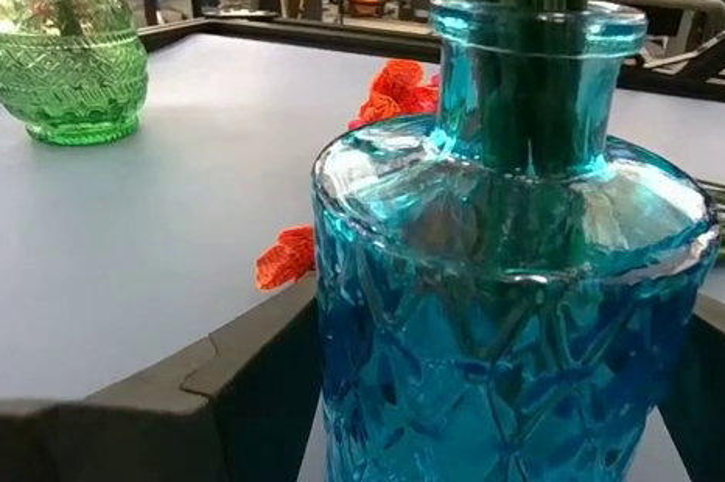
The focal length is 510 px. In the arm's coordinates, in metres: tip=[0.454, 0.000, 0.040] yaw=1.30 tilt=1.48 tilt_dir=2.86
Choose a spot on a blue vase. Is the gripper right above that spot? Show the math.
Blue vase: pixel (518, 240)
Where the gripper would land: (457, 449)
Offset right in the image ≈ -0.002 m
Offset up in the image ≈ -0.033 m, after correcting for the viewing angle (in raw pixels, the point is above the landing spot)
Image right, in the arm's axes = (cos(yaw), sin(yaw)) = (cos(1.30), sin(1.30)) = (0.267, 0.964)
Image up, in the arm's axes = (-sin(yaw), cos(yaw)) = (-0.964, 0.267)
Move = offset right · image right + offset up · image up = -0.002 · (0.267, 0.964) + (-0.033) · (-0.964, 0.267) = (0.031, -0.011) m
New position = tip + move = (0.454, 0.000) + (0.031, -0.011) = (0.485, -0.011) m
Length of the move = √(0.031² + (-0.011)²) = 0.033 m
Lined up (within 0.02 m)? 0.033 ≥ 0.02, so no
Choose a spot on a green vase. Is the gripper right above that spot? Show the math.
Green vase: pixel (63, 56)
Where the gripper would land: (457, 449)
Offset right in the image ≈ -0.200 m
Offset up in the image ≈ 0.168 m
Image right, in the arm's axes = (cos(yaw), sin(yaw)) = (cos(1.30), sin(1.30)) = (0.267, 0.964)
Image up, in the arm's axes = (-sin(yaw), cos(yaw)) = (-0.964, 0.267)
Move = offset right · image right + offset up · image up = -0.200 · (0.267, 0.964) + 0.168 · (-0.964, 0.267) = (-0.215, -0.148) m
New position = tip + move = (0.454, 0.000) + (-0.215, -0.148) = (0.239, -0.148) m
Length of the move = √((-0.215)² + (-0.148)²) = 0.261 m
Lined up (within 0.02 m)? 0.261 ≥ 0.02, so no
